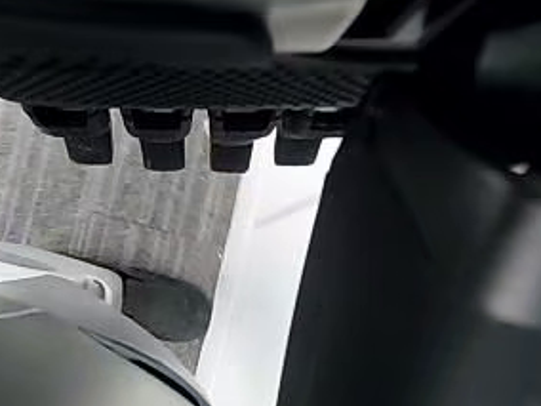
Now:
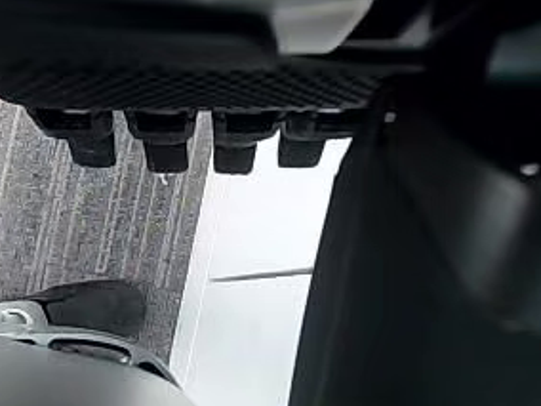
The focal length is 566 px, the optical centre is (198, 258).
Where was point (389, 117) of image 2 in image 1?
on the gripper
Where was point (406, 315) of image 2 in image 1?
on the gripper
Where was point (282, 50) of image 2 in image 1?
on the gripper
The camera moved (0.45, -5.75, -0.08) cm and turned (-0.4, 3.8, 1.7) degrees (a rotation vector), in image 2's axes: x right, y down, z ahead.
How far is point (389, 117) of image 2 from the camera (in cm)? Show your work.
In image 1: it moves with the camera, so can't triangulate
Depth: about 5.1 cm
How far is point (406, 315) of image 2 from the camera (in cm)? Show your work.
In image 1: it moves with the camera, so can't triangulate
Depth: about 4.9 cm
